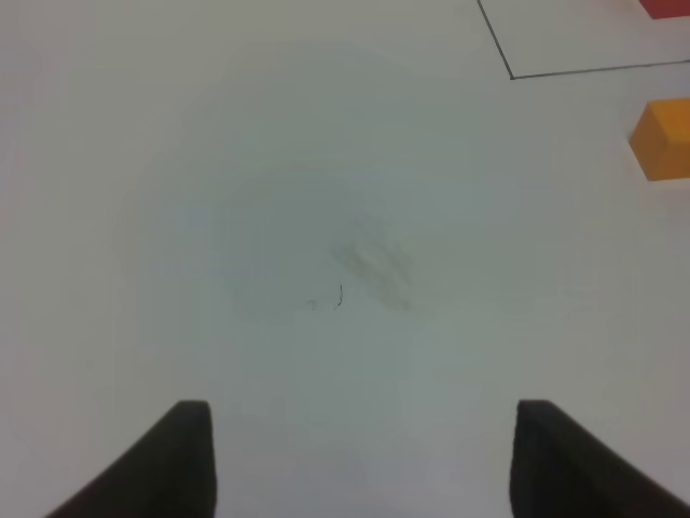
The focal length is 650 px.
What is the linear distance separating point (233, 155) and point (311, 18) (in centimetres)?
15.7

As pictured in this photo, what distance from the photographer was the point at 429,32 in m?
0.518

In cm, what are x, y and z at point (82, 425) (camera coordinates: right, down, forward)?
(-13.5, 8.8, 34.2)

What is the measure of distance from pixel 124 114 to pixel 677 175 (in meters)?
0.378

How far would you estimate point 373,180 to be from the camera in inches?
17.06

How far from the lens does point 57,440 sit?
337 mm

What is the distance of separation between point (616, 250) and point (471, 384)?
12.8 centimetres

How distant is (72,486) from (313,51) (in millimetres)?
345

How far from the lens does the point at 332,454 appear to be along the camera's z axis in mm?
331

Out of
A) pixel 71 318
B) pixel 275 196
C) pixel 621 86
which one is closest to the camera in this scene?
pixel 71 318

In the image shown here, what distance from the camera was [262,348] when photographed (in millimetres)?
365

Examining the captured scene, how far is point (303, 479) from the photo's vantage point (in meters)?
0.324

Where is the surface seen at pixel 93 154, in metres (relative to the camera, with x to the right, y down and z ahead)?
(-0.171, -0.068, 0.451)

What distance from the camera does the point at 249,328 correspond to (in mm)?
373

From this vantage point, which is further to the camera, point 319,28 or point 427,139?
point 319,28

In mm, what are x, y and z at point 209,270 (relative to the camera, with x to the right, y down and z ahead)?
(-81, 9, 395)

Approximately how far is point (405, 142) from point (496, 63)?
10.8 centimetres

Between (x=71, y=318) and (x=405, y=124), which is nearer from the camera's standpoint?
(x=71, y=318)

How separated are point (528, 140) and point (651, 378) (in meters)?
0.178

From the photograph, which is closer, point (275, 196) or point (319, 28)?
point (275, 196)

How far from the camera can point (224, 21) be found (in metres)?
0.532

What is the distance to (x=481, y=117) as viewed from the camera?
0.464 m

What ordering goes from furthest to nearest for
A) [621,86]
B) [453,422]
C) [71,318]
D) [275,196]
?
1. [621,86]
2. [275,196]
3. [71,318]
4. [453,422]
